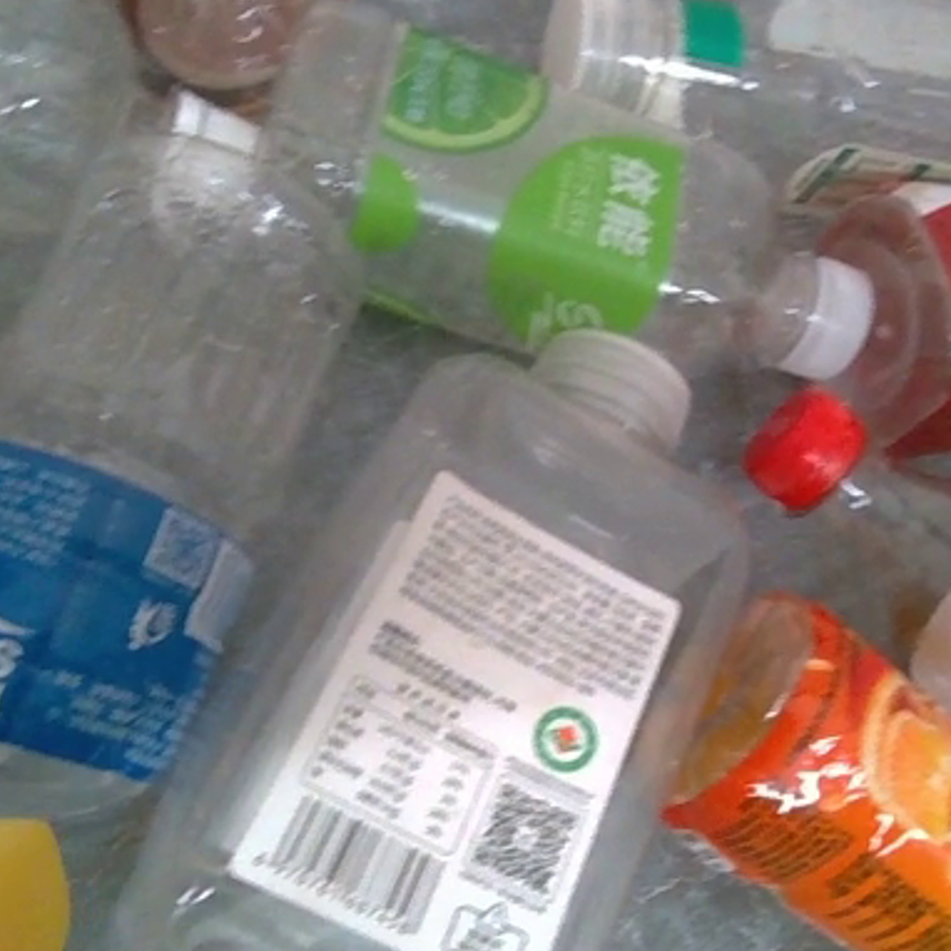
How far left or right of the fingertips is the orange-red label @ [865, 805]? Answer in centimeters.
7 right
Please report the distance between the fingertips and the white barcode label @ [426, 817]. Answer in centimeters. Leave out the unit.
9
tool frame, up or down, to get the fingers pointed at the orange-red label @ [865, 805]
down
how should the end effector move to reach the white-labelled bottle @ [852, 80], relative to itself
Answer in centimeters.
9 right, 5 up, 23 forward
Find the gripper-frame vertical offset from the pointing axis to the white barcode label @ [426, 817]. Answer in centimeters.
6 down
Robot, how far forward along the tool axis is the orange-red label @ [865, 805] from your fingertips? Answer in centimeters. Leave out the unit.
8
